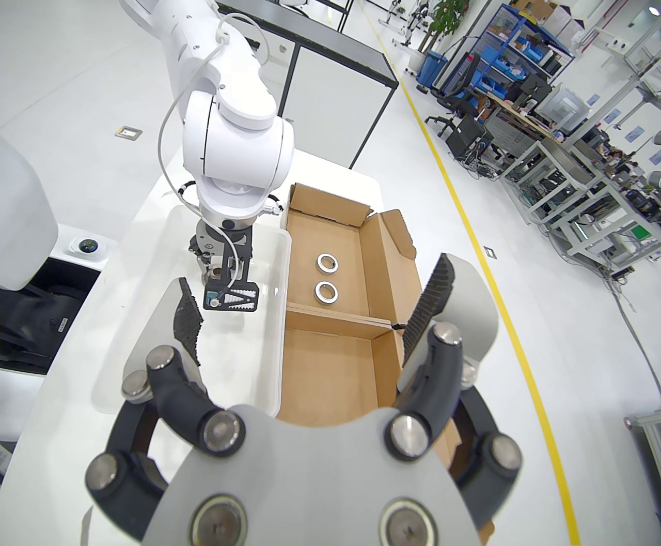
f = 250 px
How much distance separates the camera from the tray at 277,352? 0.335 m.
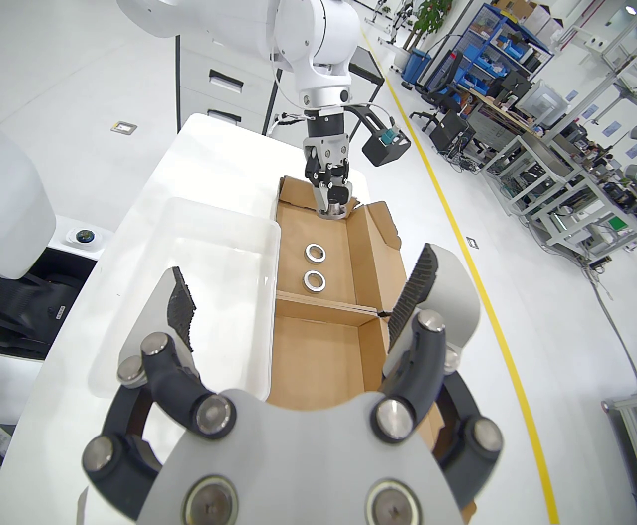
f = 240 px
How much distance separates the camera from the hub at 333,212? 0.425 m.
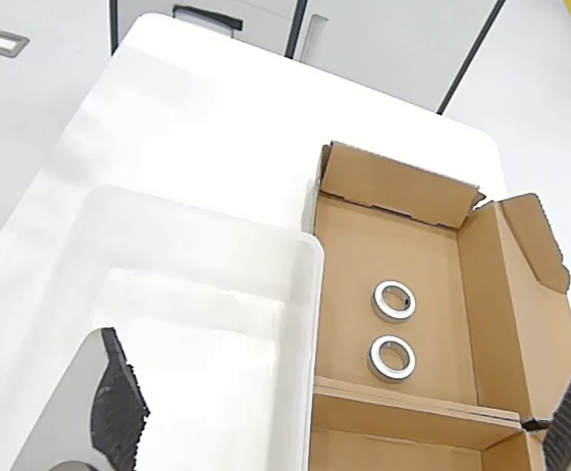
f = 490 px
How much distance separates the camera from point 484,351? 0.514 m.
